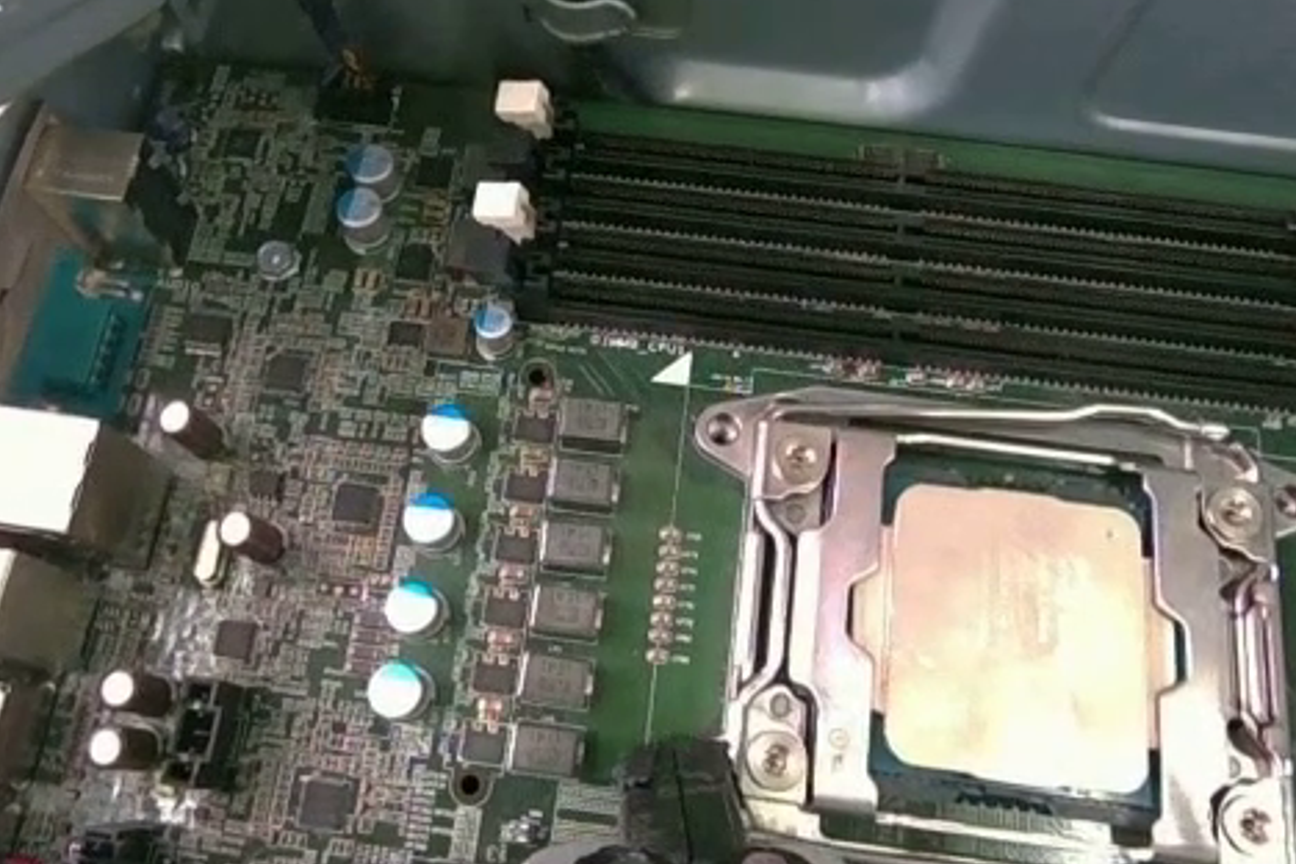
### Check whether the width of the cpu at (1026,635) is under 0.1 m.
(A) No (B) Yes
(B) Yes

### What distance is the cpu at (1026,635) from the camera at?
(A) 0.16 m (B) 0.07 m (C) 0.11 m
(A) 0.16 m

